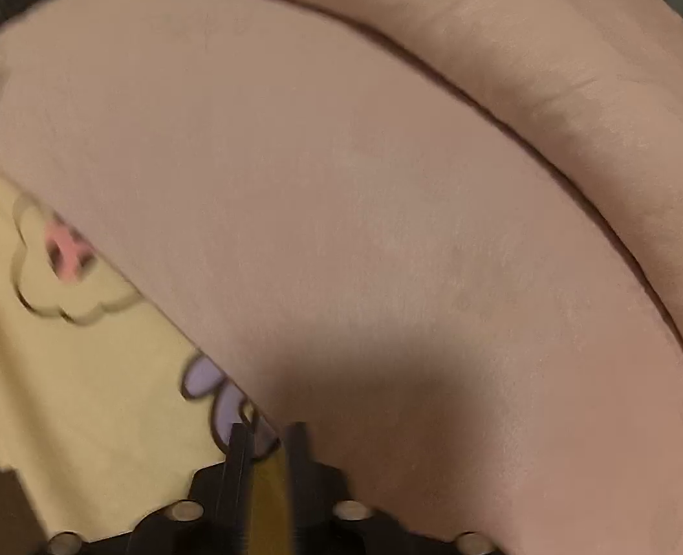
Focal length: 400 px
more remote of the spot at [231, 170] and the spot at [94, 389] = The spot at [231, 170].
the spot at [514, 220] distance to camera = 17.5cm.
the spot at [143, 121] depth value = 17.1cm.
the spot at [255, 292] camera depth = 13.8cm.
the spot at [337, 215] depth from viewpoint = 16.0cm.
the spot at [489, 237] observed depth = 16.8cm.
